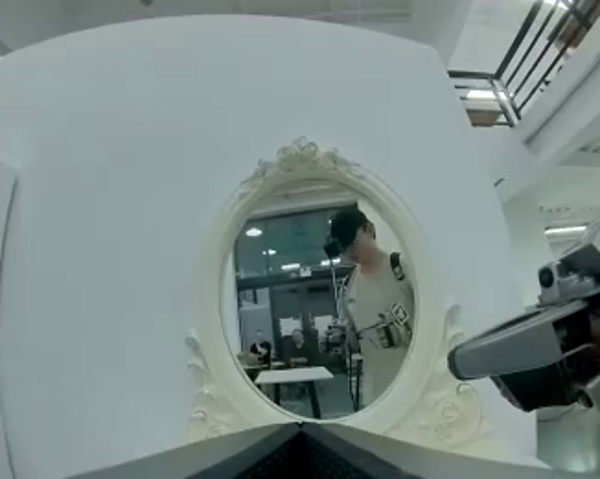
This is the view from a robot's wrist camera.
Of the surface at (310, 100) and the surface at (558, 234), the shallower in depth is the surface at (310, 100).
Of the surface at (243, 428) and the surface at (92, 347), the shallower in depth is the surface at (243, 428).
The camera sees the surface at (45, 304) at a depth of 686 millimeters.
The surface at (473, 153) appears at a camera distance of 695 millimeters.
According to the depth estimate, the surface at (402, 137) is 708 millimeters from the camera.
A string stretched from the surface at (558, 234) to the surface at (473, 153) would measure 4897 millimeters.
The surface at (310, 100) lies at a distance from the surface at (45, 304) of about 1023 millimeters.
